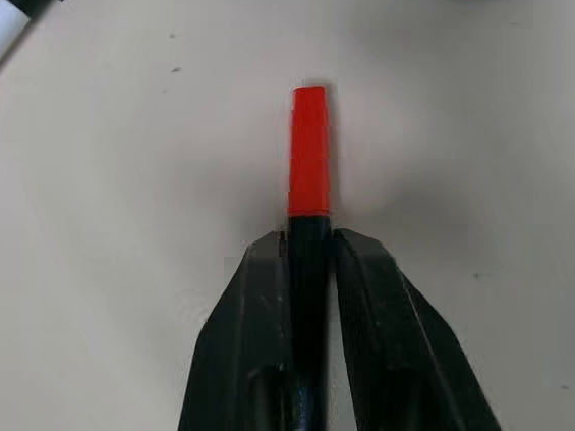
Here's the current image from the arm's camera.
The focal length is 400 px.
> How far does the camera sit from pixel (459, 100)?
106 mm
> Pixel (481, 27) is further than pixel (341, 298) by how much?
21 mm
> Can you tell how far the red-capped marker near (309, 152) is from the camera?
103 mm
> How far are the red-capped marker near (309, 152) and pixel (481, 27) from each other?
60 mm
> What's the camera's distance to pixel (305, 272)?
98 mm
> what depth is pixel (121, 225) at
111 mm
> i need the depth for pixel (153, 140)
114 mm
